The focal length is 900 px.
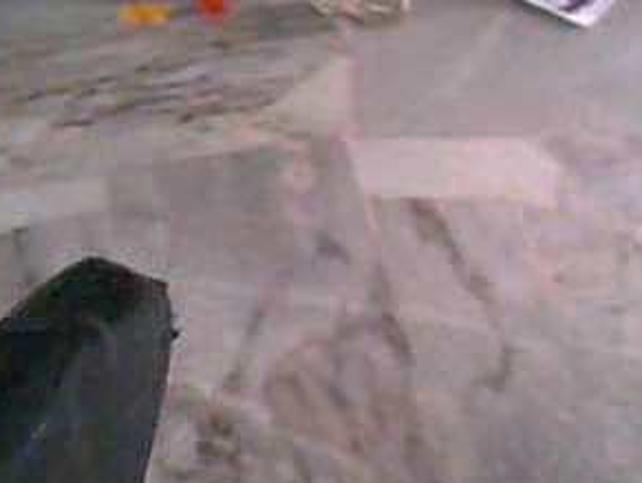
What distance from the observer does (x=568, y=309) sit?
37.66 inches

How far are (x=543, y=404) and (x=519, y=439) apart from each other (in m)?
0.048

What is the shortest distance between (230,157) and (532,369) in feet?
1.489

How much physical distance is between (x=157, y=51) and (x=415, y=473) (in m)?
0.704

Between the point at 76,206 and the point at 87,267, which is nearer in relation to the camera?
the point at 87,267

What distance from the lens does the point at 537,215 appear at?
41.11 inches

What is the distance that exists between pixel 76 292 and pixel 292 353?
2.798ft

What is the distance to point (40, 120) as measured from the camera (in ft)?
3.845

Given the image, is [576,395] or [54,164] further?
[54,164]

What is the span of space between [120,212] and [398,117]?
1.205ft

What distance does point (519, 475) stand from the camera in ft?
2.758

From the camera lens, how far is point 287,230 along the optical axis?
3.403ft

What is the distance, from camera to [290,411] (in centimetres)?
89.3

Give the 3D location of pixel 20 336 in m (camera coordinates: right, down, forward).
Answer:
(-0.026, 0.008, 0.080)

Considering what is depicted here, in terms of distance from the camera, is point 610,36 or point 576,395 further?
point 610,36

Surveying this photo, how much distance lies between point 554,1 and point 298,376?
73.3 centimetres

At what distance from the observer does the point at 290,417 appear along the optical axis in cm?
88.8

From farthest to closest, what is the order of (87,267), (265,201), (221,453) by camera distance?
(265,201)
(221,453)
(87,267)

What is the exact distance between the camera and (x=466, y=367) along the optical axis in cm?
91.5

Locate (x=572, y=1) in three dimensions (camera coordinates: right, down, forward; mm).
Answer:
(378, -359, 1307)

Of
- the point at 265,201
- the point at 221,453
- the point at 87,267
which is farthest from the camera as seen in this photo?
the point at 265,201

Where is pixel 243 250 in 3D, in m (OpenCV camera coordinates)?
(-0.084, 0.011, 1.023)

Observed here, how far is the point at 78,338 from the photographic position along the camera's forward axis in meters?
0.079
